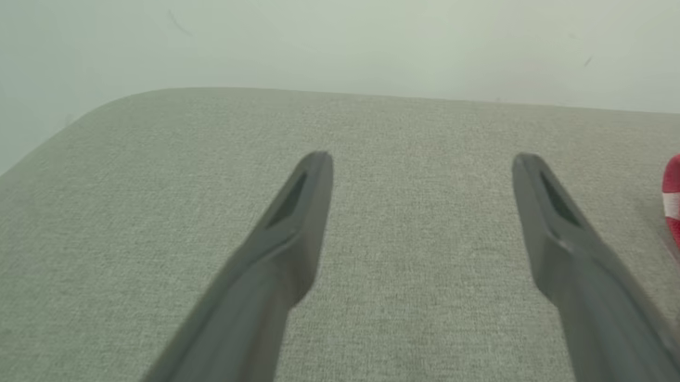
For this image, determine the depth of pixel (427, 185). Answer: about 31.9cm
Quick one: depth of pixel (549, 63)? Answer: about 59.7cm
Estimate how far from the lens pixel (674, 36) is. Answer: about 55.1cm
